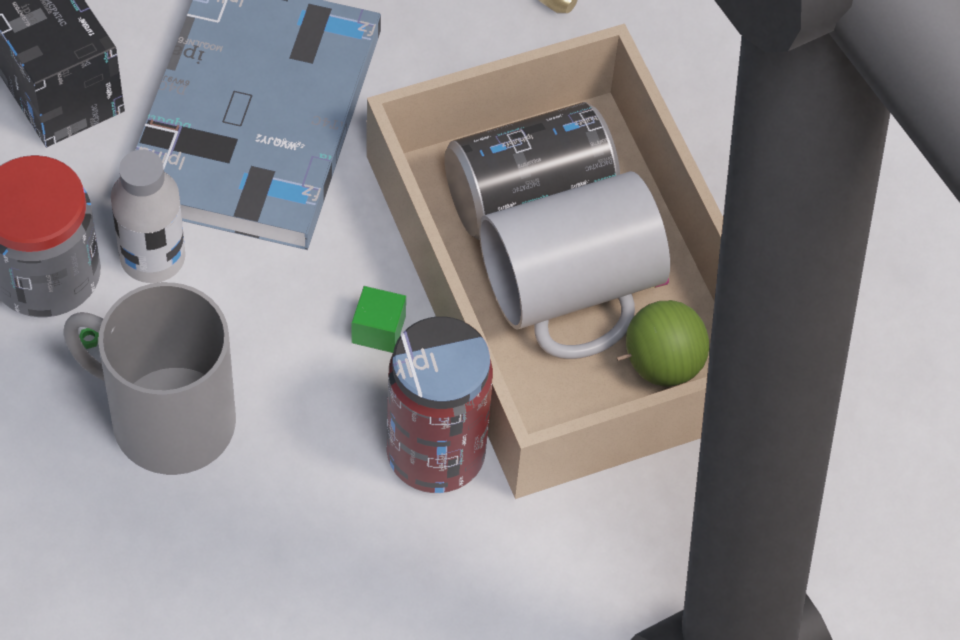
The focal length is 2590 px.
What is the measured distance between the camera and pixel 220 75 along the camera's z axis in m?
1.91

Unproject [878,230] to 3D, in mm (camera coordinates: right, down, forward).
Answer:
(292, -66, 1894)

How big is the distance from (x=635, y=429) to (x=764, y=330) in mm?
488

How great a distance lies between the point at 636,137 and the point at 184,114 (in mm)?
333

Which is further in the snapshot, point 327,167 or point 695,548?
point 327,167

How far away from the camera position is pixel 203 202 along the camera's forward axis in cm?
185.5

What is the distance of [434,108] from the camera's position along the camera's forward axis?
1.87 meters

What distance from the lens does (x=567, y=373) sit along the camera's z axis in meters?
1.82

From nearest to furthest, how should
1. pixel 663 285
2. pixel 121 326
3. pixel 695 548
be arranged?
pixel 695 548 → pixel 121 326 → pixel 663 285

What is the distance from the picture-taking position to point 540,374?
5.964ft

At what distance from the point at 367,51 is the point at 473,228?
0.587ft

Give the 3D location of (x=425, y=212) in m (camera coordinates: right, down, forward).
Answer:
(-0.038, -0.075, 1.797)

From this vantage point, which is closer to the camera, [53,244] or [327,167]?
[53,244]

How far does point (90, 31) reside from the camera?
185.6 centimetres

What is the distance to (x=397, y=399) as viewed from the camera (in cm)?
167.9

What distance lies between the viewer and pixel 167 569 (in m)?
1.73

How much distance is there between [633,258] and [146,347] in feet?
1.11

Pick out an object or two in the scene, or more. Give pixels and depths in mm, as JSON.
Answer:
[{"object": "mug", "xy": [575, 257], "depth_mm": 1762}, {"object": "can", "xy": [528, 161], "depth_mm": 1823}]
